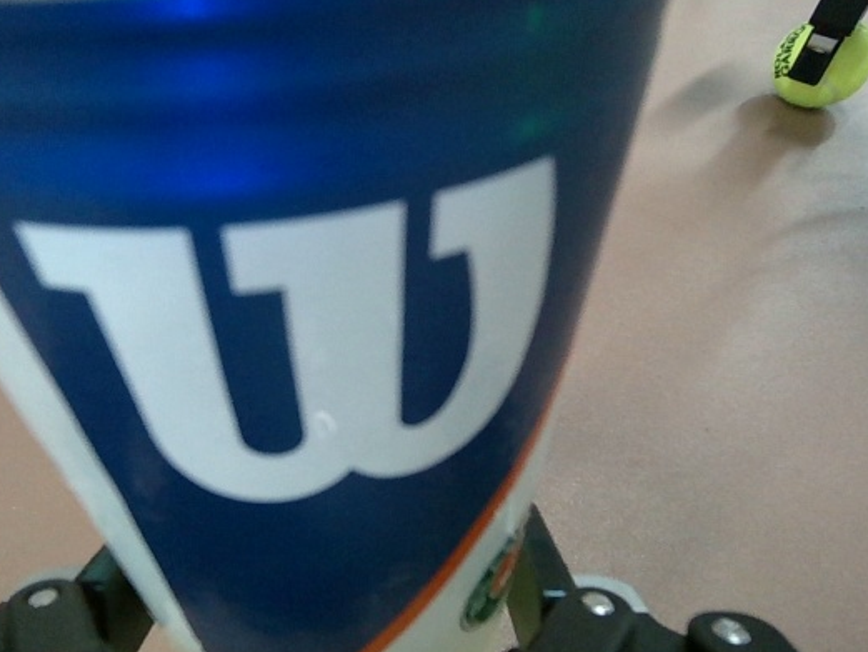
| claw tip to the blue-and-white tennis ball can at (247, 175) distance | 12.1 centimetres |
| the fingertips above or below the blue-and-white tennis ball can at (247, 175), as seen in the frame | below |
